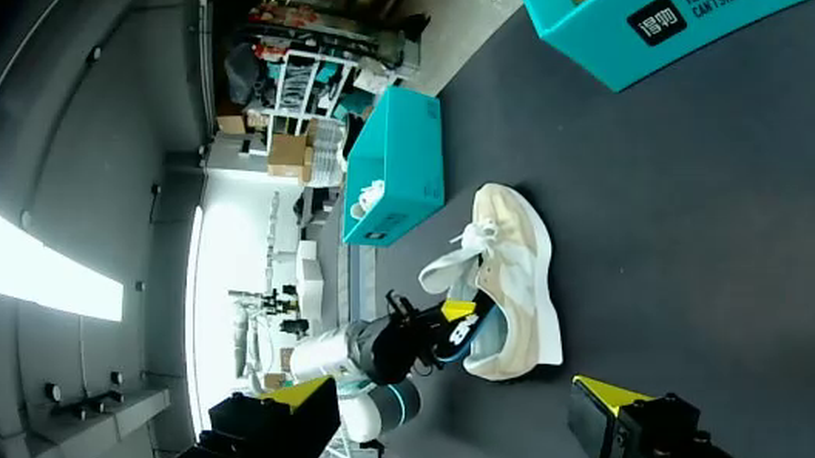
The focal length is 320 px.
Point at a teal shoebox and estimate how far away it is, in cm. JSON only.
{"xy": [397, 153], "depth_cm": 64.4}
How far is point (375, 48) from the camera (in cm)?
275.2
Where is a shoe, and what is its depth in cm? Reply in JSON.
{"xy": [500, 266], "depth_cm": 39.6}
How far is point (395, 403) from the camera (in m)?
0.516
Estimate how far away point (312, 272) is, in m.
2.160
